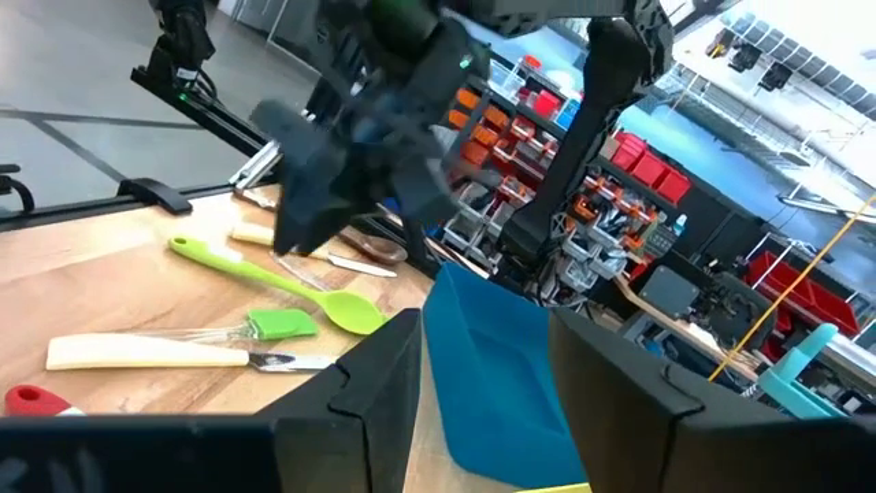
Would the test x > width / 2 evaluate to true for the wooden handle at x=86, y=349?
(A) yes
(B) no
B
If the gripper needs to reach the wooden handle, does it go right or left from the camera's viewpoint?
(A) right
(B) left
B
